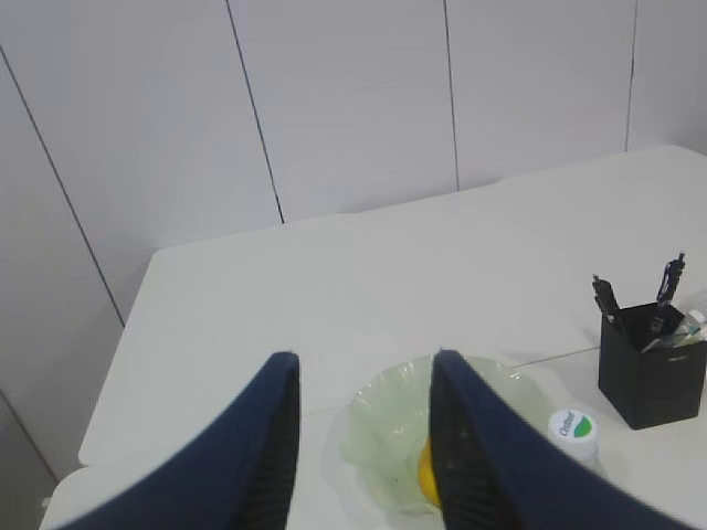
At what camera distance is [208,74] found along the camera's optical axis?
1053 millimetres

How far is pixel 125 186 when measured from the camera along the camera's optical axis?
1.125 metres

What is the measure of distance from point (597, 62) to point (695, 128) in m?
0.315

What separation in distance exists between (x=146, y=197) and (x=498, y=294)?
0.746m

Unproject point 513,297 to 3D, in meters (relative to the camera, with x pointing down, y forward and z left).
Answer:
(0.076, 0.826, -0.241)

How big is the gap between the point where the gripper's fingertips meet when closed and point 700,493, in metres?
0.532

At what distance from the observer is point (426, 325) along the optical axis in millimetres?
800

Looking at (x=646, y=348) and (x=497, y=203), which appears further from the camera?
(x=497, y=203)

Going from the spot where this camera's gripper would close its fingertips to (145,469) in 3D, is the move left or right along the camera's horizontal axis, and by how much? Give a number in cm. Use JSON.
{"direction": "left", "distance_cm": 24.6}

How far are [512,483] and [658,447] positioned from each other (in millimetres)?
588

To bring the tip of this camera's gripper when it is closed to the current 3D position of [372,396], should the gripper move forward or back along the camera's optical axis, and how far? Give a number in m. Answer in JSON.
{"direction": "forward", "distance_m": 0.492}

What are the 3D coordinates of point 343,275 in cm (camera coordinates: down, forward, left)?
(5.1, 96.8, 2.0)

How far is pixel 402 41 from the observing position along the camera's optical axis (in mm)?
1077

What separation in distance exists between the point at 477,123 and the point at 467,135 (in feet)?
0.106

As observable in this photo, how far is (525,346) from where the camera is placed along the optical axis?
0.724 m

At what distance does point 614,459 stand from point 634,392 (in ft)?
0.231

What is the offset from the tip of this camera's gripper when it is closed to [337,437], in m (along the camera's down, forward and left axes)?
(0.190, 0.513, 0.022)

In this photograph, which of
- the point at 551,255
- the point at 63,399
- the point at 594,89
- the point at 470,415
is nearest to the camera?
the point at 470,415

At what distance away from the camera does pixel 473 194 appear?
1184mm

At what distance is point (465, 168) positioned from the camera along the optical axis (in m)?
1.222

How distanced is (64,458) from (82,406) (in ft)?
0.608

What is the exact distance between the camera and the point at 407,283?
91.2cm

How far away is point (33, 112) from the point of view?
1.037 m

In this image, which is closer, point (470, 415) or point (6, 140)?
point (470, 415)

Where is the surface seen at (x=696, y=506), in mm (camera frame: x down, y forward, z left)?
(234, 491, -308)

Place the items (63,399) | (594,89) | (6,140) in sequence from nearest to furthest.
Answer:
(6,140)
(594,89)
(63,399)

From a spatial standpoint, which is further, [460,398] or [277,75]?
[277,75]
